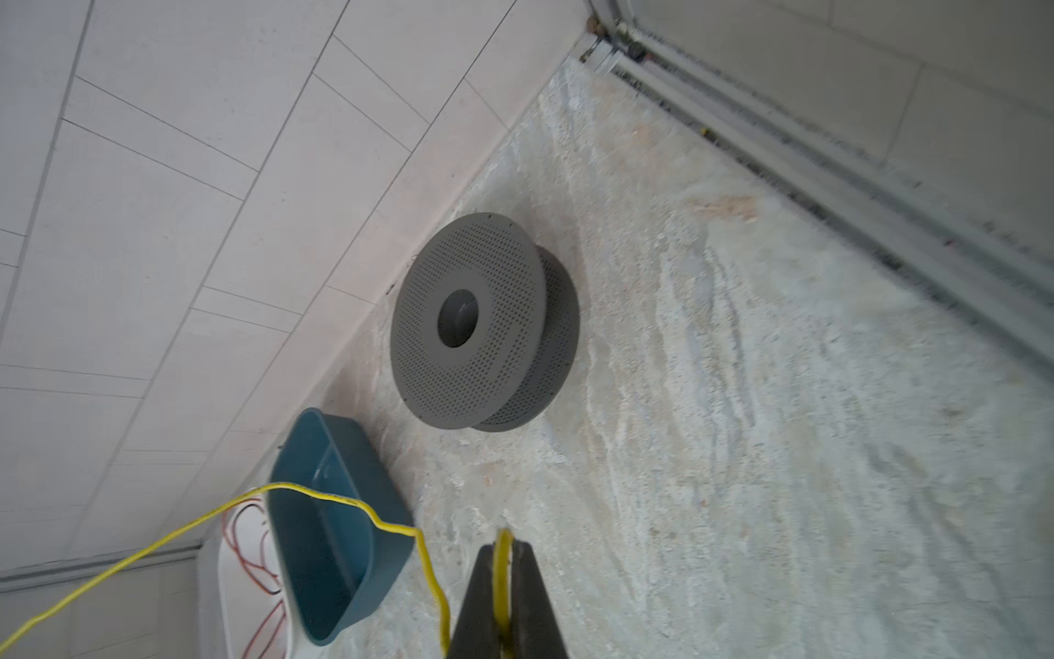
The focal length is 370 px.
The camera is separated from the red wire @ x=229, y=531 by 578 mm.
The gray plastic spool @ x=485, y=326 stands 68 mm high.
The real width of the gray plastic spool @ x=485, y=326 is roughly 202 mm.
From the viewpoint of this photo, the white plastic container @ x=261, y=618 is 550 mm away.
